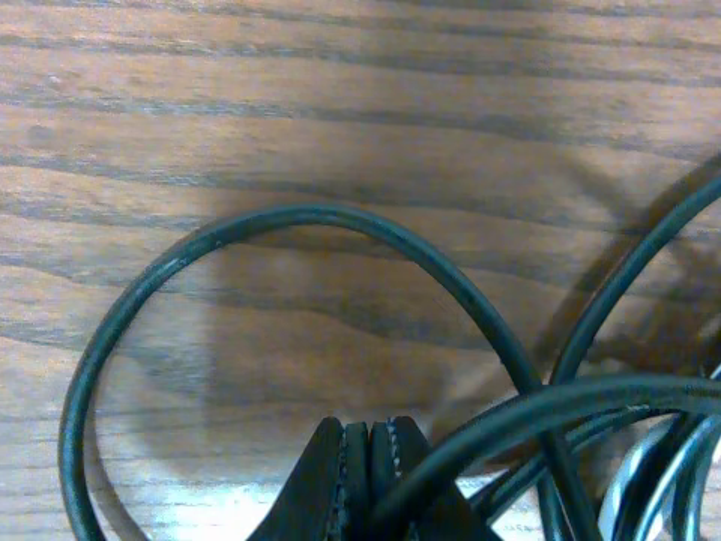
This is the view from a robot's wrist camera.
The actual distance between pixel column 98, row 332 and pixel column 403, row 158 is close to 7.5 centimeters.
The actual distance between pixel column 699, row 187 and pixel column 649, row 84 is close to 2.6 centimeters.
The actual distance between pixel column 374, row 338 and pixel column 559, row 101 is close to 6.6 centimeters.
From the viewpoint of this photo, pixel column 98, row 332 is 10.3 centimeters away.
